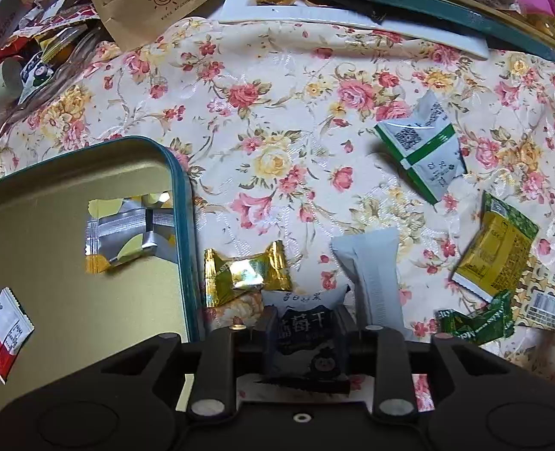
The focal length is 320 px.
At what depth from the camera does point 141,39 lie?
22.2 cm

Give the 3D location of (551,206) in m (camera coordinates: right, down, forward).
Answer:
(0.203, -0.017, 0.173)

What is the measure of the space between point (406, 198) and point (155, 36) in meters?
0.24

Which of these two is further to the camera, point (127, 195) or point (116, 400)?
point (127, 195)

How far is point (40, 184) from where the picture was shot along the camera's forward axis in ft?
0.68

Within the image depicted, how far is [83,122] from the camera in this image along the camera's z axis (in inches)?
8.46

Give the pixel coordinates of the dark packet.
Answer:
(306, 332)

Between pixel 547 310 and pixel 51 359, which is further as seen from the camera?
pixel 51 359

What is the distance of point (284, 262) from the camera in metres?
0.18

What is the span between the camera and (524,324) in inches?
6.18

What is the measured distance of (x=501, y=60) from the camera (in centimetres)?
19.0

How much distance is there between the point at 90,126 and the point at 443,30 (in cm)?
29.1

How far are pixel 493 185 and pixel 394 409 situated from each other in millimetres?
192

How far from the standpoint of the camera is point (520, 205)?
0.590ft

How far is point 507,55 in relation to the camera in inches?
7.40

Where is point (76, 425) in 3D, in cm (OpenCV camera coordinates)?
(-4.2, 3.9, 4.6)

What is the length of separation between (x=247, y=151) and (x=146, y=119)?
86mm

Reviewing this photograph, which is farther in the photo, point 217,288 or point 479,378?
point 217,288
